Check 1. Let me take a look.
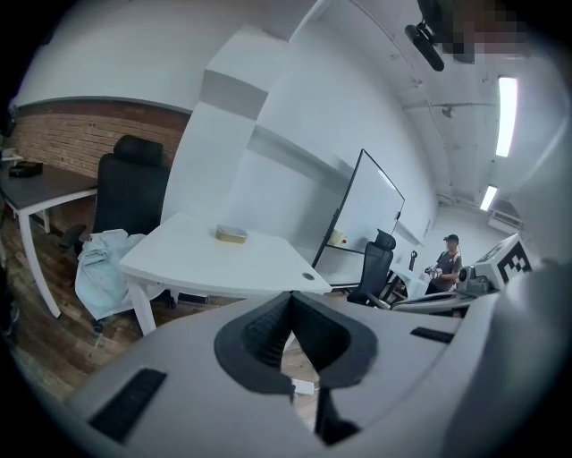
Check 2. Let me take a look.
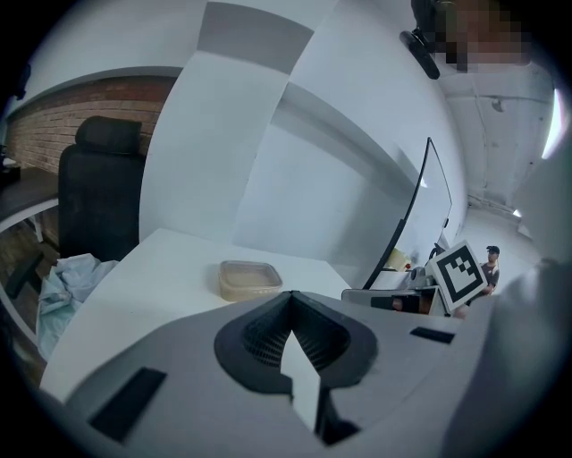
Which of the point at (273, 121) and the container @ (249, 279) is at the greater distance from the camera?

The point at (273, 121)

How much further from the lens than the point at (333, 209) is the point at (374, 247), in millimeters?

About 267 millimetres

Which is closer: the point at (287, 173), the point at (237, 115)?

The point at (237, 115)

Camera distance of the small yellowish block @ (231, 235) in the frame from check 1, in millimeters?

About 639 millimetres

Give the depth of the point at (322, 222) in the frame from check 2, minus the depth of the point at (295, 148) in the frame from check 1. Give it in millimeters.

-161 millimetres

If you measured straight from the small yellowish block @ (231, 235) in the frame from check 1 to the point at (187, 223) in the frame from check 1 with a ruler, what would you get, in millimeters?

About 271 millimetres

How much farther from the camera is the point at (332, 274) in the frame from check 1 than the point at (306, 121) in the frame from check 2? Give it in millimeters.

1159 millimetres

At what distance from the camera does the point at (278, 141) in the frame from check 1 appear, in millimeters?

About 980 millimetres

